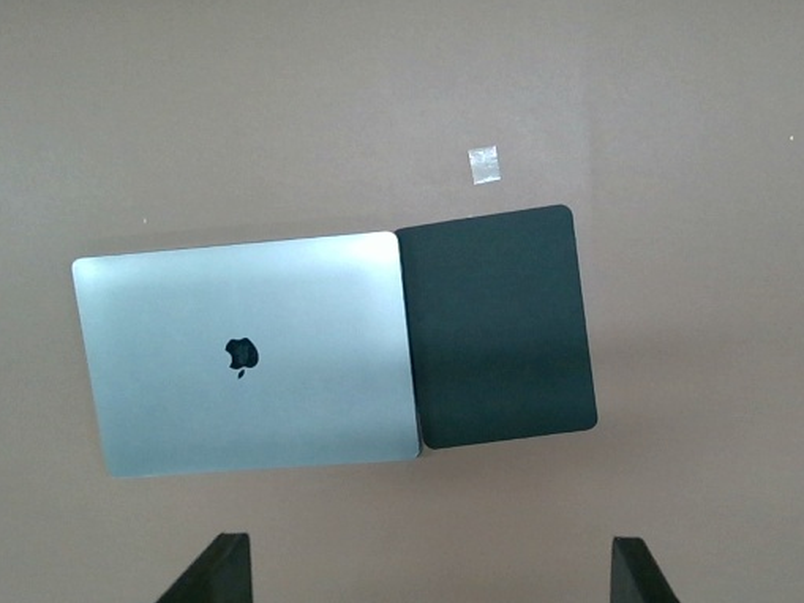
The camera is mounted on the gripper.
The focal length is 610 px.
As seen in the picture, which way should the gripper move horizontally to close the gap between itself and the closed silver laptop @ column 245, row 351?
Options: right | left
left
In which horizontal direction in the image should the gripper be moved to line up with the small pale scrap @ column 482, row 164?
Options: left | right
right
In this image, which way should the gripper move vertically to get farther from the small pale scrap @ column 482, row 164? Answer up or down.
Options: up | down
down
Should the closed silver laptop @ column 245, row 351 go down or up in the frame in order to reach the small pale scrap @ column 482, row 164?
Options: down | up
up
